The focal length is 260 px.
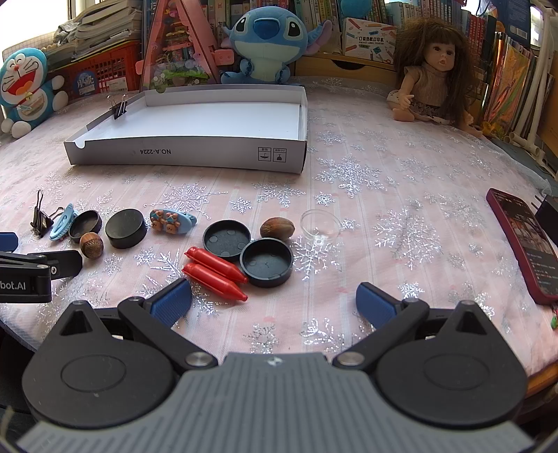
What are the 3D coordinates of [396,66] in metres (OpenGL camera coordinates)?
(0.256, 0.332, -0.439)

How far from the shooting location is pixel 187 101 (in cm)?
41.4

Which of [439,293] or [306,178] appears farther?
[306,178]

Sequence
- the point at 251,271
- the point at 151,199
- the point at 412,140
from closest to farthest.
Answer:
1. the point at 251,271
2. the point at 151,199
3. the point at 412,140

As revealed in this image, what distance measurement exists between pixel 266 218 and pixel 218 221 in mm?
39

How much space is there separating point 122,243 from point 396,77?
1.942 ft

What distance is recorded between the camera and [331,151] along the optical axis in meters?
0.292

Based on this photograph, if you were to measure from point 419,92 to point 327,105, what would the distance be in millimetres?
202

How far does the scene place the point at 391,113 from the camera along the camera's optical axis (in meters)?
0.436

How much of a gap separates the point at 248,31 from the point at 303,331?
47.6 centimetres

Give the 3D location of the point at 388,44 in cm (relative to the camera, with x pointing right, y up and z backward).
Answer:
(25.3, 40.0, -44.4)

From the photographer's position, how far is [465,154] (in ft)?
1.077

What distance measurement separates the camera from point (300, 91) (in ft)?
1.302

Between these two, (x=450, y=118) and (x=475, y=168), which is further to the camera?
(x=450, y=118)

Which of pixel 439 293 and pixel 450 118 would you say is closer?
pixel 439 293

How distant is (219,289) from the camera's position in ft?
0.483

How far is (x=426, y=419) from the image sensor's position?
0.033 metres

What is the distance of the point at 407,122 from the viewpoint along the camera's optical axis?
403mm

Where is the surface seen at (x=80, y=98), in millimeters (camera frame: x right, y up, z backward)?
(-558, 352, -523)

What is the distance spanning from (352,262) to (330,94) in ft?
1.394

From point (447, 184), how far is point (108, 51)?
2.458 ft

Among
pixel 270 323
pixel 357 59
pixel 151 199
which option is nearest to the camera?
pixel 270 323

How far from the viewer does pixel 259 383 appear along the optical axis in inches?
1.89
